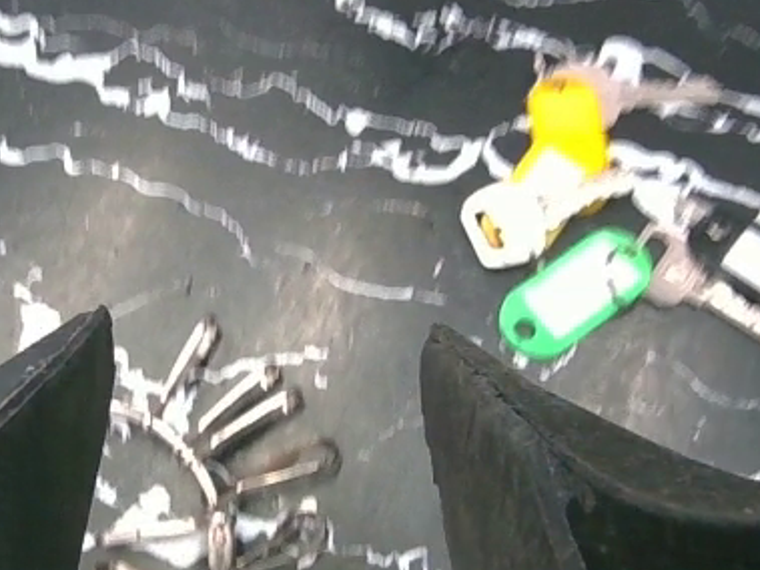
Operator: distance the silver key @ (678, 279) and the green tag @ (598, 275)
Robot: approximately 2.4 cm
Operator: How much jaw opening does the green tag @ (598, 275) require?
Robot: approximately 2.3 cm
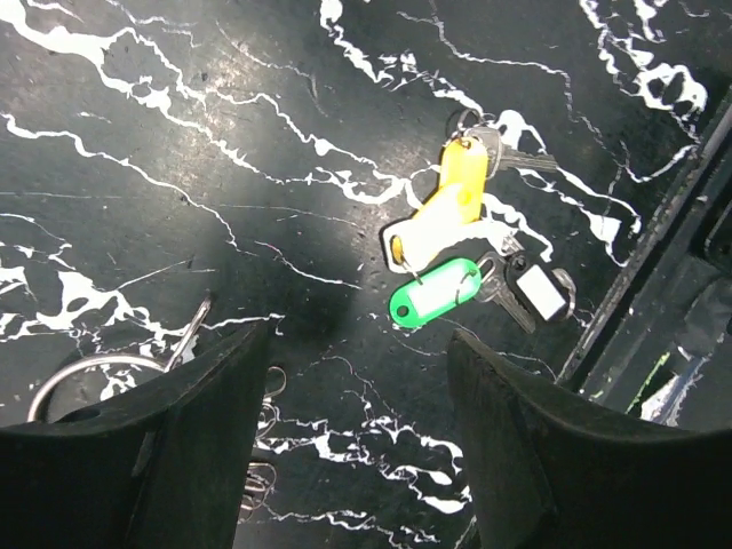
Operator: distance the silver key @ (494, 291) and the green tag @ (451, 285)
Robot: approximately 2.6 cm
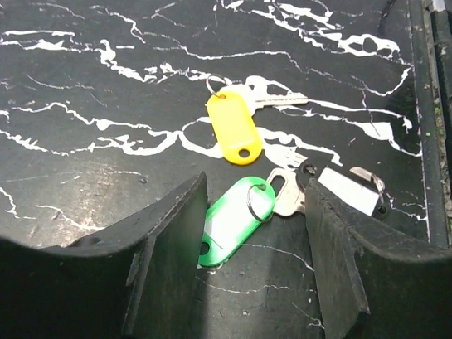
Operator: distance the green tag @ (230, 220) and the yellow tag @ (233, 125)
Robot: approximately 5.4 cm
